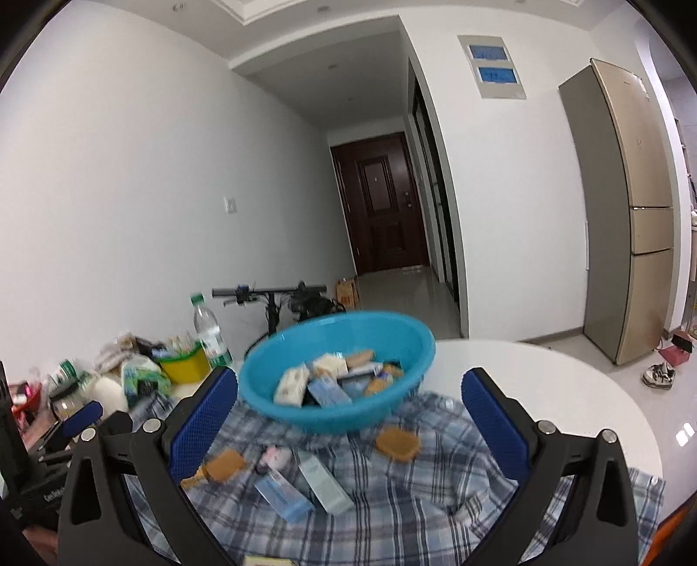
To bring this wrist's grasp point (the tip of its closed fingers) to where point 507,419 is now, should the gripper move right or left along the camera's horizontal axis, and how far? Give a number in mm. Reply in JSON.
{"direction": "right", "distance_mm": 50}

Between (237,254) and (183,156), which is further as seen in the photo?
(237,254)

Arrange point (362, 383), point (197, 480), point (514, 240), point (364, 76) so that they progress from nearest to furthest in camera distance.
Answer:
point (197, 480) < point (362, 383) < point (514, 240) < point (364, 76)

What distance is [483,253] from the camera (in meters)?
1.45

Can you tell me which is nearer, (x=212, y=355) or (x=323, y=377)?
(x=323, y=377)

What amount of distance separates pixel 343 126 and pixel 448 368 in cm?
425.5

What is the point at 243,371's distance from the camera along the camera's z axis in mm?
442

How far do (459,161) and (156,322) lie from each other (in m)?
1.71

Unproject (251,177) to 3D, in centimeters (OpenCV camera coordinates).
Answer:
(-67.0, -80.1, 167.9)

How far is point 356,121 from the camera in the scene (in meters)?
3.52

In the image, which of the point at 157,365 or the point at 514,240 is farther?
the point at 514,240

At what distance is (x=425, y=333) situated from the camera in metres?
0.45

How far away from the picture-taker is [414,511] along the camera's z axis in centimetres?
21.4

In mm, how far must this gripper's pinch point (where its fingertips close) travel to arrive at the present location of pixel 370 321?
462

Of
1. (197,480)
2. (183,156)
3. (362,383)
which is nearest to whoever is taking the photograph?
(197,480)

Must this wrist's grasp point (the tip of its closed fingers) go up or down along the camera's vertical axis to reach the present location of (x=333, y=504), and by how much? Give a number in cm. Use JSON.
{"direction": "down", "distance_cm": 19.8}

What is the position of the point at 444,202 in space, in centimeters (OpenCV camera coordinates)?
(94.6, -85.8, 237.2)

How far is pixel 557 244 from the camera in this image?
1.30 metres

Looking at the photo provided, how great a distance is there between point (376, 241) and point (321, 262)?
1.65 metres

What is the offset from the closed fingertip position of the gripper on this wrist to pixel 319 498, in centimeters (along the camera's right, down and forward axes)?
(-3.2, 19.8, 10.7)

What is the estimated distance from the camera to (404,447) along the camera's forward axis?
1.034ft

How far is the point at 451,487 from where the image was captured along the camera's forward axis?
9.56 inches

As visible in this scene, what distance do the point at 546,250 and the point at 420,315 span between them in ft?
4.64

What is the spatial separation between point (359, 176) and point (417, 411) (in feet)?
13.55

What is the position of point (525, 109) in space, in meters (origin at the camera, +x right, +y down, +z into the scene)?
(1.089, -1.114, 1.078)

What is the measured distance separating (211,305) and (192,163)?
0.76 m

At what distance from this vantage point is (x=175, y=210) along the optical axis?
3.302 feet
